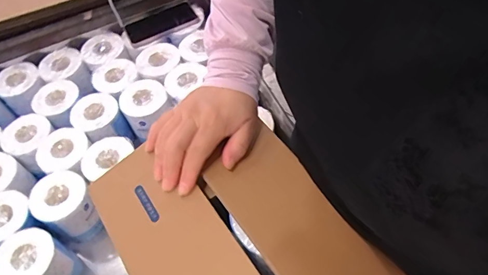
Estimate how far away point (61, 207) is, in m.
0.664
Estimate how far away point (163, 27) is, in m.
0.893
